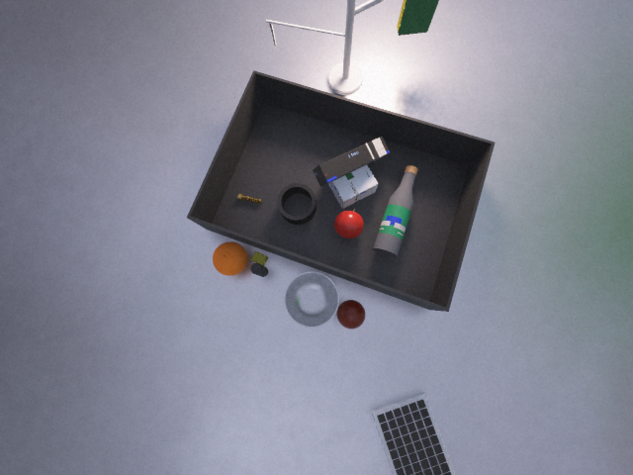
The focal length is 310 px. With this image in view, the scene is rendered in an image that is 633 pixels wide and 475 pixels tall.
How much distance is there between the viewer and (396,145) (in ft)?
2.742

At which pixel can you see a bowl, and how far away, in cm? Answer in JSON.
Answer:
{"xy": [312, 299], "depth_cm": 76.1}

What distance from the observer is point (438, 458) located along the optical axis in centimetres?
67.0

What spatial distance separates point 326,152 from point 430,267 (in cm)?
40.5

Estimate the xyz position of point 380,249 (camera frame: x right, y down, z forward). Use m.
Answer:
(0.152, 0.029, 0.735)

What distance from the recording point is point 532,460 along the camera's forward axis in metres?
0.678

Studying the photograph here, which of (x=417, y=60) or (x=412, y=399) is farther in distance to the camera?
(x=417, y=60)

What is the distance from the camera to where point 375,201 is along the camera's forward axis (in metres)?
0.806

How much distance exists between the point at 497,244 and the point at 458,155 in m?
0.246

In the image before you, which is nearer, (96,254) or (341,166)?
(341,166)

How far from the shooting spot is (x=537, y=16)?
35.65 inches

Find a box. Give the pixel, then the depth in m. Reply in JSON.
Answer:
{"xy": [354, 186], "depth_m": 0.752}

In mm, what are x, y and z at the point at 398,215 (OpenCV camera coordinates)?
(195, -53, 735)

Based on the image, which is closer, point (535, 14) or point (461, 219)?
point (461, 219)

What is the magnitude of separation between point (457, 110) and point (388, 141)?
0.706 feet

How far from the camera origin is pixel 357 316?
2.265 ft

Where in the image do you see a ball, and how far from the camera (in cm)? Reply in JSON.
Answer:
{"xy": [351, 314], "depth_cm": 68.9}

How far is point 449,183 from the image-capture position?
0.809 m

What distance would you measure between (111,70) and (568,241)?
1.351 meters

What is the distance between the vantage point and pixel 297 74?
89.5 cm
